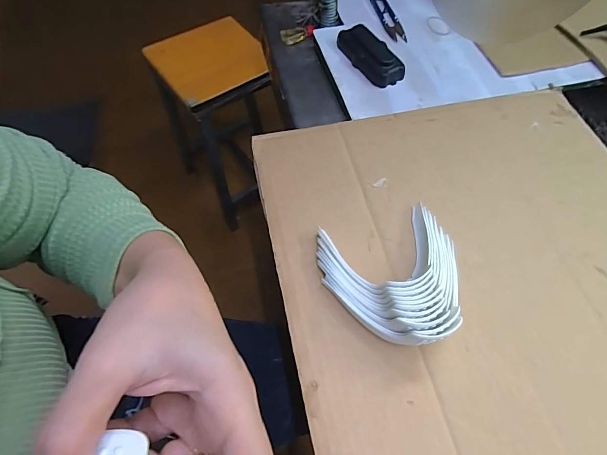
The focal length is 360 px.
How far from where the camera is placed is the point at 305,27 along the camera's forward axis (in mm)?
560

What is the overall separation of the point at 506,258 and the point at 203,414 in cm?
28.3

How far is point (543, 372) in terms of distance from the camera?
265 millimetres

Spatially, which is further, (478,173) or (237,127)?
(237,127)

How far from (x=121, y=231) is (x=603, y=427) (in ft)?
1.188

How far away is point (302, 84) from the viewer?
20.79 inches

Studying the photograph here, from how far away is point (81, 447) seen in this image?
0.144 m

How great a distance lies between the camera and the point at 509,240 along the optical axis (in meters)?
0.324

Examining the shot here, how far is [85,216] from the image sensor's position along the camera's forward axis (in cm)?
26.4

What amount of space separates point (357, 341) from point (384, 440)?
0.232ft

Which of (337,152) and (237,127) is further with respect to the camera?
(237,127)

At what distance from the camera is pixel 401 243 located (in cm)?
32.7

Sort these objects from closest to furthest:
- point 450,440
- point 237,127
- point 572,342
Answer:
1. point 450,440
2. point 572,342
3. point 237,127

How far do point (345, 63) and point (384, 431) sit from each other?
17.95 inches

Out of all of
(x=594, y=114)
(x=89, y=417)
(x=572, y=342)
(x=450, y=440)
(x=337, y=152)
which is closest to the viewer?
(x=89, y=417)

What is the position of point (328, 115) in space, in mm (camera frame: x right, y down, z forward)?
(34, -150, 481)

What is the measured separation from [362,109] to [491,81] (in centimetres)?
20.2

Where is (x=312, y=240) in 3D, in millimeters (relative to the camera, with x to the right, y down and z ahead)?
(10, 12, 335)

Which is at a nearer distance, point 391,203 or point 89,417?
point 89,417

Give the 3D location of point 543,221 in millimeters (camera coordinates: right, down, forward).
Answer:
(235, -6, 330)

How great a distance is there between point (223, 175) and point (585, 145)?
3.645 feet

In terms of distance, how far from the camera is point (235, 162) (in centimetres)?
129.0

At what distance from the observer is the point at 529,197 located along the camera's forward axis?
34.3cm
